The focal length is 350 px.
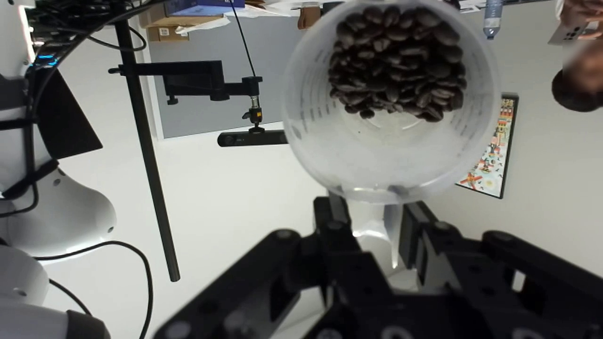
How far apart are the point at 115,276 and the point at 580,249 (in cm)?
267.6

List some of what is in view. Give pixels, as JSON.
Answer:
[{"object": "clear handle", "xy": [392, 221]}]

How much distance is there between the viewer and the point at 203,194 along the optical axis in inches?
80.20

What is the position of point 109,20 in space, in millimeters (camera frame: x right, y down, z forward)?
(-353, -276, 637)

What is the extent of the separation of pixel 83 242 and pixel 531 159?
7.850 ft

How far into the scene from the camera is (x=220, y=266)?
2273mm

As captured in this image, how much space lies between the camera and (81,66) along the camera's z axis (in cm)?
147.6

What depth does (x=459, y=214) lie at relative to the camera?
8.868 ft

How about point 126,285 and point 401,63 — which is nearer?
point 401,63

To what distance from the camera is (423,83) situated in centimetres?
16.6

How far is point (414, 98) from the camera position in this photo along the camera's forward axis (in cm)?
17.1

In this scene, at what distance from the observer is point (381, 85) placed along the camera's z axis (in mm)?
172

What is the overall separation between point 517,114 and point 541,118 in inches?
5.29

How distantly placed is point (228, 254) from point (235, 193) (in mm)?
437

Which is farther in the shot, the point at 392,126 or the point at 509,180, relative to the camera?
the point at 509,180

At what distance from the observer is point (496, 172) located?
2.364m

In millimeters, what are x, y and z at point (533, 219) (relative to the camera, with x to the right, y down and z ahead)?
(1504, 323, 2238)

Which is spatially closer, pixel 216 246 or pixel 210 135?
pixel 210 135
